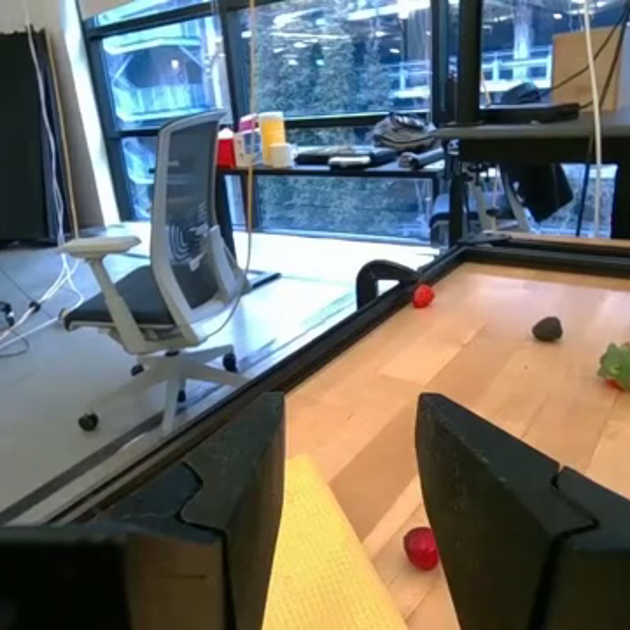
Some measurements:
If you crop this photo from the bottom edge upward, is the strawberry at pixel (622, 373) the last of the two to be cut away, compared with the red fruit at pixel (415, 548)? Yes
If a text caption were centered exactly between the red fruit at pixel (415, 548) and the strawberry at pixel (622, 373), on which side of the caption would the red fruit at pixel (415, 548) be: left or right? Left
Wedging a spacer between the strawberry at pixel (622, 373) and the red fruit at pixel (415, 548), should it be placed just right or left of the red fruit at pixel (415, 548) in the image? Right
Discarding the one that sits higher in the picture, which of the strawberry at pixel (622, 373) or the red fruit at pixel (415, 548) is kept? The red fruit
